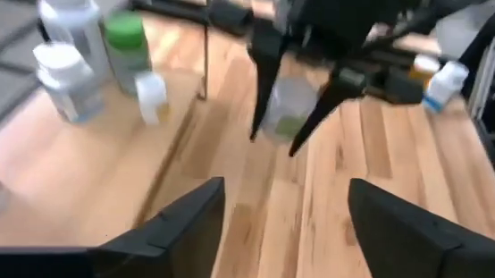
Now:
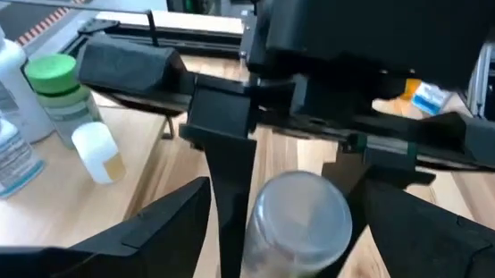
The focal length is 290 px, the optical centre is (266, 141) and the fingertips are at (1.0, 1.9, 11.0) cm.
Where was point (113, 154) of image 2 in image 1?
[163, 101]
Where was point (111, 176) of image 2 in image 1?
[159, 119]
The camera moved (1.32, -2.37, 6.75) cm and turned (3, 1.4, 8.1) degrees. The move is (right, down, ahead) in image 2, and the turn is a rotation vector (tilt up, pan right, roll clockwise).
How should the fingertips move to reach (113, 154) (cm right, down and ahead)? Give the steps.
Match in image 1: (163, 101)
Lens distortion: small
Corrected for the turn = (163, 101) rotated by (-3, -1.4, -8.1) degrees = (152, 131)
Shift in x = 152 - 113 = 39 px
Pixels from centre = 152 - 266 = -114 px
Depth = (focal length * move right - pixels from centre * move ahead) / shift = (290 * 1.32 - (-114) * 6.75) / 39 = (382.8 - (-769.5)) / 39 = 1152.3 / 39 = 29.5 cm
Right of the camera = (x - centre x) * depth / focal length = (113 - 266) * 29.5 / 290 = -15.6 cm
Down from the camera = (y - centre y) * depth / focal length = (154 - 141) * 29.5 / 290 = 1.3 cm
From the fingertips = (right, down, depth) - fingertips = (-15.6, 1.3, 29.5) - (1.0, 1.9, 11.0) = (-16.6, -0.6, 18.5) cm
Would the fingertips close on that exact spot? no
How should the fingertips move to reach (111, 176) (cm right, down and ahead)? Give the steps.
Match in image 1: (159, 119)
Lens distortion: small
Corrected for the turn = (159, 119) rotated by (-3, -1.4, -8.1) degrees = (150, 150)
Shift in x = 150 - 111 = 39 px
Pixels from centre = 150 - 266 = -116 px
Depth = (focal length * move right - pixels from centre * move ahead) / shift = (290 * 1.32 - (-116) * 6.75) / 39 = (382.8 - (-783)) / 39 = 1165.8 / 39 = 29.9 cm
Right of the camera ≈ -16.1 cm
Down from the camera ≈ 3.6 cm
From the fingertips = (right, down, depth) - fingertips = (-16.1, 3.6, 29.9) - (1.0, 1.9, 11.0) = (-17.1, 1.7, 18.9) cm
Would the fingertips close on that exact spot? no
